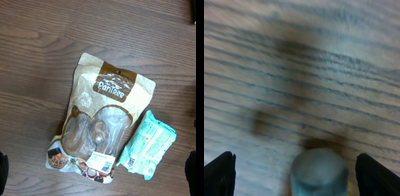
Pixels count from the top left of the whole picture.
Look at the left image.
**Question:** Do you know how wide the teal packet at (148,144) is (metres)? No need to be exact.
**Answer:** I'd say 0.07 metres.

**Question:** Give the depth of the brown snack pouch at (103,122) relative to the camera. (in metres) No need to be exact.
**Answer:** The brown snack pouch at (103,122) sits about 0.34 metres away.

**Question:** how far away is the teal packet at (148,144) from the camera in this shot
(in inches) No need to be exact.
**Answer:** That's 13 inches.

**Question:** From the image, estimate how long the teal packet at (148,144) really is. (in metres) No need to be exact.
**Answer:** close to 0.12 metres

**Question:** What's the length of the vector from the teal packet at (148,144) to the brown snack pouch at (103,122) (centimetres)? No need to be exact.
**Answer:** approx 10 centimetres

